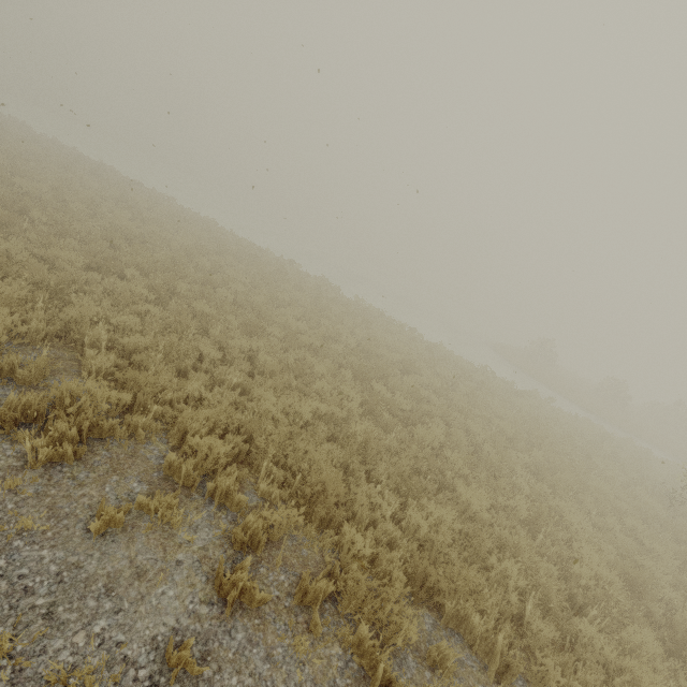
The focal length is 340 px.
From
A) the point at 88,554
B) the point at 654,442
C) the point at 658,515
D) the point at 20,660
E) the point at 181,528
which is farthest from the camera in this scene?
the point at 654,442

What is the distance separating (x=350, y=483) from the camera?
580 centimetres

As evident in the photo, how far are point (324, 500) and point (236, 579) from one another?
5.31ft

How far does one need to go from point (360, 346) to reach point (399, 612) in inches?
386

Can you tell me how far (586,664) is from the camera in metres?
4.41

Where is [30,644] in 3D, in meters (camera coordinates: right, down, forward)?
(-2.30, 2.22, 2.53)

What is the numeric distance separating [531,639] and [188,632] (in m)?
4.41

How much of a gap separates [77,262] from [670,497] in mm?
18784

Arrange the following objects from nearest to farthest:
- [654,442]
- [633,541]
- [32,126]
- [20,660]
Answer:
1. [20,660]
2. [633,541]
3. [654,442]
4. [32,126]

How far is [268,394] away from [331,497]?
241 centimetres

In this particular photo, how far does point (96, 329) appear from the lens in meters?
6.02

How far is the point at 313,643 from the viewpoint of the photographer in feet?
11.0

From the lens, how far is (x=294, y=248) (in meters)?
33.6

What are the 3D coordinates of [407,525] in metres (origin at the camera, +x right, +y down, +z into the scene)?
(0.99, 2.82, 5.32)

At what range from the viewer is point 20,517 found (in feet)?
10.6

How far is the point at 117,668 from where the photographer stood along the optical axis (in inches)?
103

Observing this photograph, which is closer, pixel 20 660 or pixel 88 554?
pixel 20 660

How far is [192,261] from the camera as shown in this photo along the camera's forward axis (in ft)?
42.0

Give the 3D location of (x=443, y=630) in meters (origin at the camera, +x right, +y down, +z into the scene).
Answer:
(1.20, 3.43, 4.10)

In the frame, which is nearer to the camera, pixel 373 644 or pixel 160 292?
pixel 373 644

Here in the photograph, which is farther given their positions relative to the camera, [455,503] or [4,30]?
[4,30]

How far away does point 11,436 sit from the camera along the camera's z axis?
153 inches
